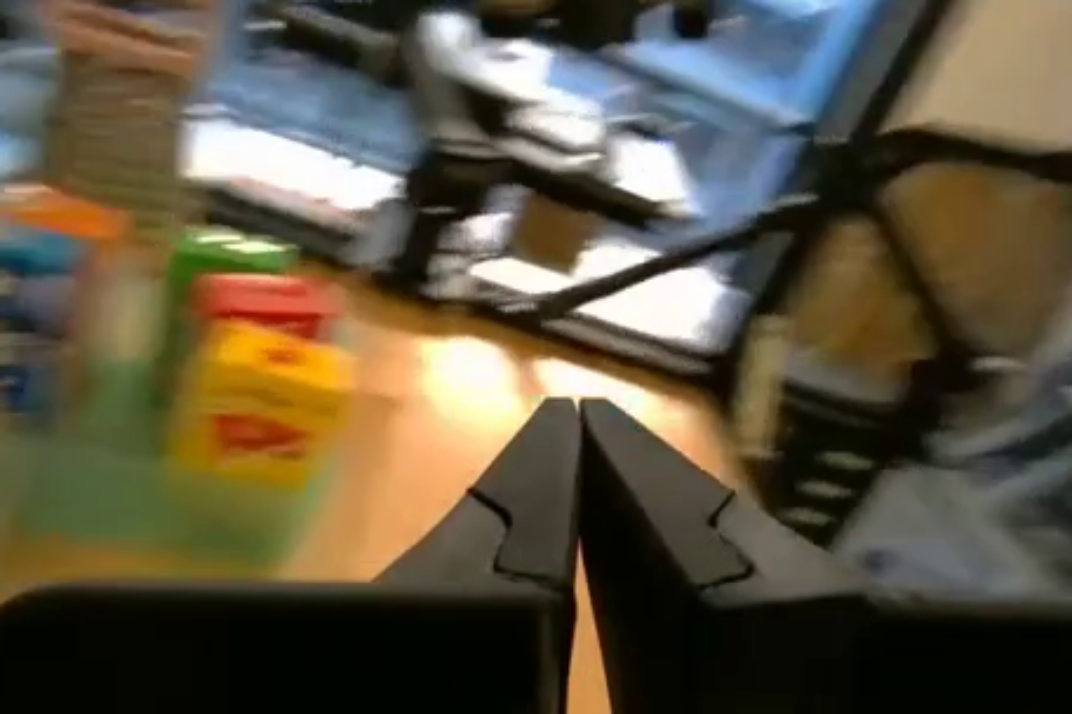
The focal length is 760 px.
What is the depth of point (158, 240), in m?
0.652
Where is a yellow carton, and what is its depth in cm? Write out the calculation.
Position in the image: (266, 393)
Edge pixels: (184, 387), (339, 426)
Size in pixels = √((339 - 184)² + (426 - 387)²) = 160 px
Real size ≈ 8.3 cm
Distance from the camera = focal length · real size / size in pixels = 760 · 8.3 / 160 = 39.4 cm
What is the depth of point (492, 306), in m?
0.812
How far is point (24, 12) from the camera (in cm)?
282.5
